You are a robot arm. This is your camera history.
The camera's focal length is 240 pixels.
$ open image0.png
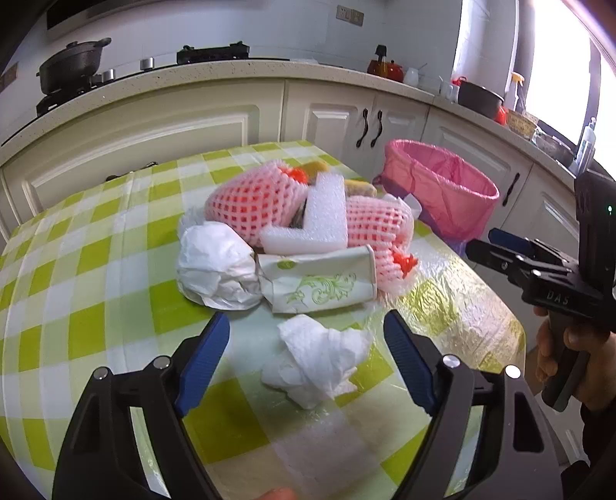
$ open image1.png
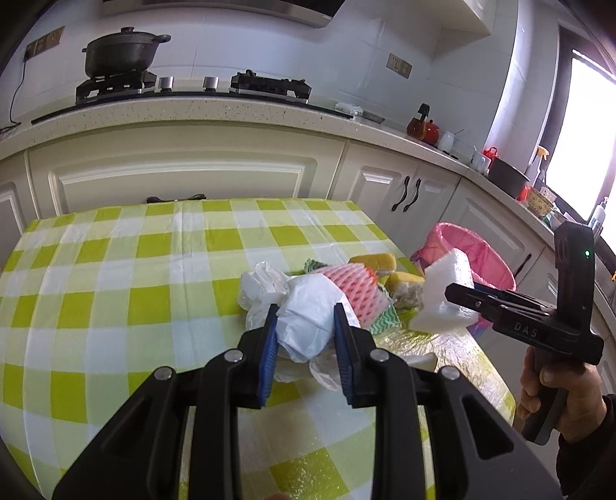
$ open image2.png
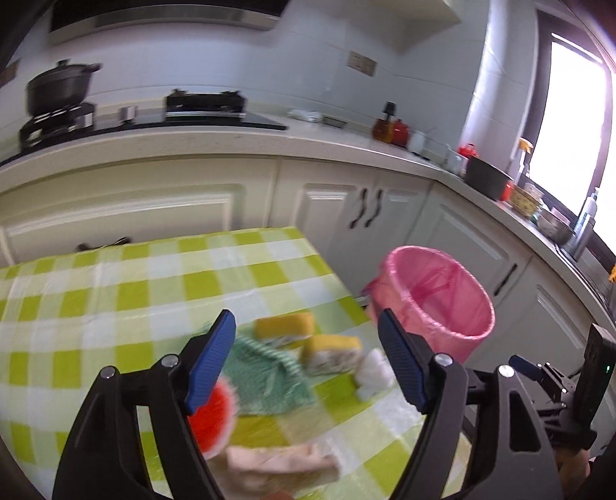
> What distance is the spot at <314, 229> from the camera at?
61.5 cm.
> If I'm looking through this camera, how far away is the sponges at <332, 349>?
24.3 cm.
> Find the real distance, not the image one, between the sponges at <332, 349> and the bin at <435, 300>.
35.4 cm.
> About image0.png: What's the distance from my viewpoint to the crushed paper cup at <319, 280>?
19.1 cm.
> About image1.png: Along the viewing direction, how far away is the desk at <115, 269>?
25.0 cm.
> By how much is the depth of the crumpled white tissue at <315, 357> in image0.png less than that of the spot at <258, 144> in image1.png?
29.8 cm.
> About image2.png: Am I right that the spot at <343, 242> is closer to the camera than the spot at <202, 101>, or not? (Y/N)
N.
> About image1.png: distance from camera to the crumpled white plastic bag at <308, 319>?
12.1 cm.
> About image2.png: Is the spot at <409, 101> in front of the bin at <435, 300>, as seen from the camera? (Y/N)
N.
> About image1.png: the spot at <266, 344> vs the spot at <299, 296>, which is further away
The spot at <299, 296>.
